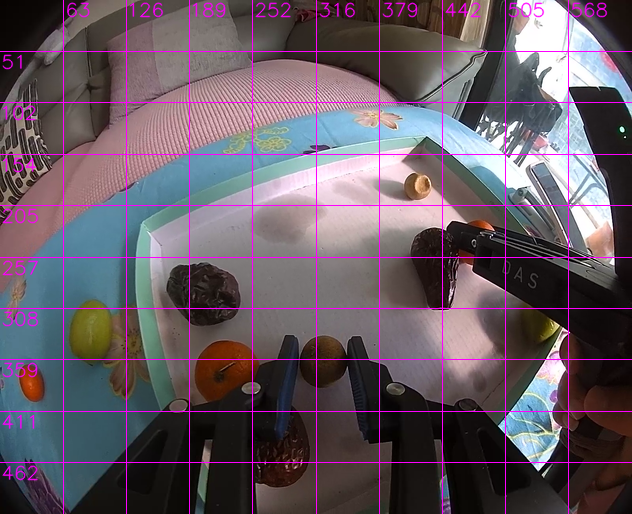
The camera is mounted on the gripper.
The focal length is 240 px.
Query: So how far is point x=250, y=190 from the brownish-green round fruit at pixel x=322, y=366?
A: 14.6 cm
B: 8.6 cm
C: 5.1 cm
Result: A
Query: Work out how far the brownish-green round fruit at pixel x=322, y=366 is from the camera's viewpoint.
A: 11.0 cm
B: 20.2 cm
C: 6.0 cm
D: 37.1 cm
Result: A
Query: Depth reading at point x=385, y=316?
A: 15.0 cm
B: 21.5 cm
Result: A
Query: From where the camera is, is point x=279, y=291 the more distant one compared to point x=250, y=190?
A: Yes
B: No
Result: B
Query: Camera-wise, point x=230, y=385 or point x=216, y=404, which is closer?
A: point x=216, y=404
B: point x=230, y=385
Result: A
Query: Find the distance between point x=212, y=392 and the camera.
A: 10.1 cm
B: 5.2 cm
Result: A
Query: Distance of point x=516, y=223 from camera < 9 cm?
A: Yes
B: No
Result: B
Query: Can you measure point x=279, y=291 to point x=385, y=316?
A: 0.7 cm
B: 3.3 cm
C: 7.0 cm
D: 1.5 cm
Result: C
